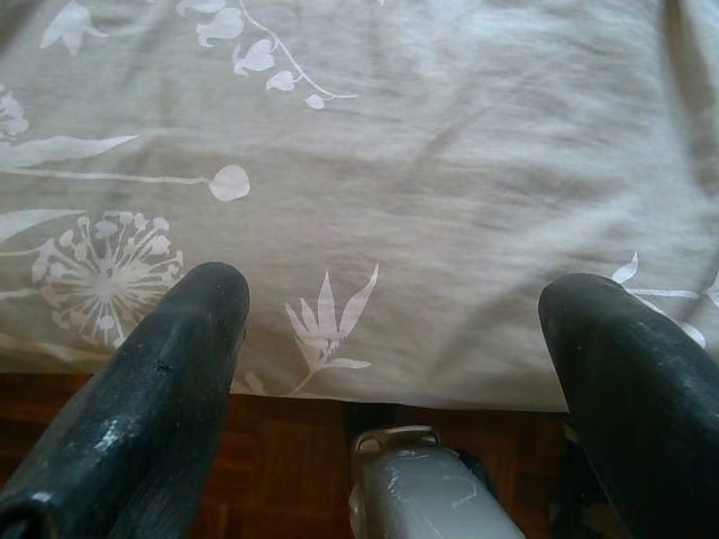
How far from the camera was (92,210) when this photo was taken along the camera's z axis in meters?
0.24

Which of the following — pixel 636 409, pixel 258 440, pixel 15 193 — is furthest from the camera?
pixel 258 440

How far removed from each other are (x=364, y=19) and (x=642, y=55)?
6.21 inches

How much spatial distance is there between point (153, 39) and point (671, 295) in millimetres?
315

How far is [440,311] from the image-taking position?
0.24 meters

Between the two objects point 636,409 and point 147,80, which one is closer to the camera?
point 636,409

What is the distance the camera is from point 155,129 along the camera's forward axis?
0.816ft

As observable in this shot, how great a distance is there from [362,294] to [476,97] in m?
0.13

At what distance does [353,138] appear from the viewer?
250mm

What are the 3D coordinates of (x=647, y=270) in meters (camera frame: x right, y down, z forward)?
(0.149, 0.001, 0.241)

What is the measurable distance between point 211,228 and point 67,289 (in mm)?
87

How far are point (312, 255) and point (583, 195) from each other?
0.15m

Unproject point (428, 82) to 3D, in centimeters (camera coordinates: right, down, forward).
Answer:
(3.5, -10.4, 25.4)

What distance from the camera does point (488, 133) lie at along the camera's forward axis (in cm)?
25.0

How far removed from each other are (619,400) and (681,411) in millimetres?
13

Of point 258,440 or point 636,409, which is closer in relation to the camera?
point 636,409

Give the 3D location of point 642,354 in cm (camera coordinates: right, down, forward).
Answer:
(4.2, 1.3, 6.8)

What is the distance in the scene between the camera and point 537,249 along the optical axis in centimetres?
24.3

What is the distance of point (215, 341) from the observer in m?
0.08

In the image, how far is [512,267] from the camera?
242 mm

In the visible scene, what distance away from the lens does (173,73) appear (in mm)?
252

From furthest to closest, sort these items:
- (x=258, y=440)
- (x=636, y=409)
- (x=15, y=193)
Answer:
(x=258, y=440), (x=15, y=193), (x=636, y=409)
